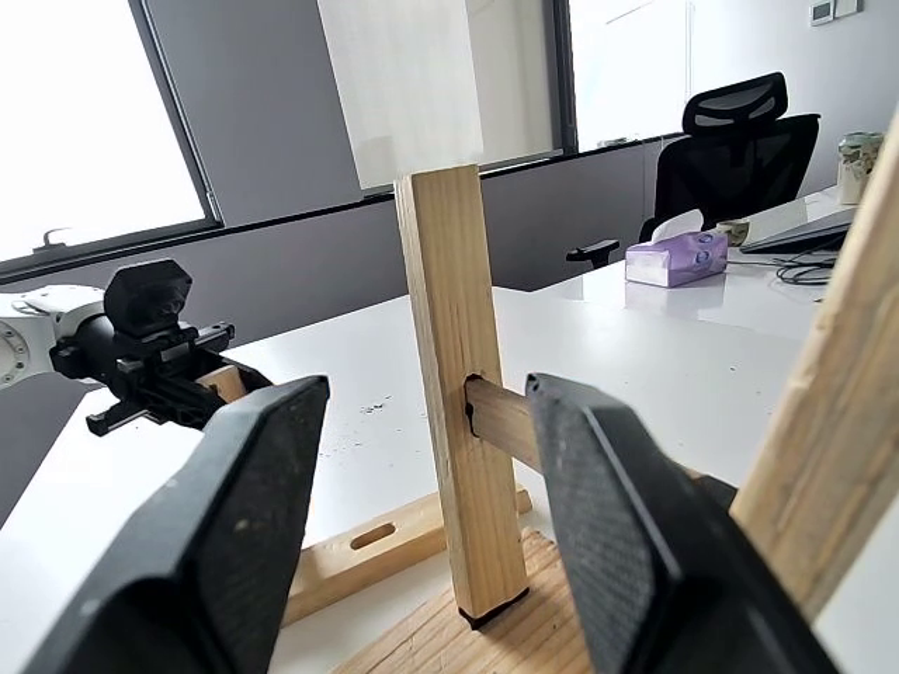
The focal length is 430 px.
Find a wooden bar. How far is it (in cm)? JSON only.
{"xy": [438, 202], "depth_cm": 18.1}
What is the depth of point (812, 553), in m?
0.080
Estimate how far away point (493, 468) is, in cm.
20.3
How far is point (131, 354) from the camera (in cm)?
25.0
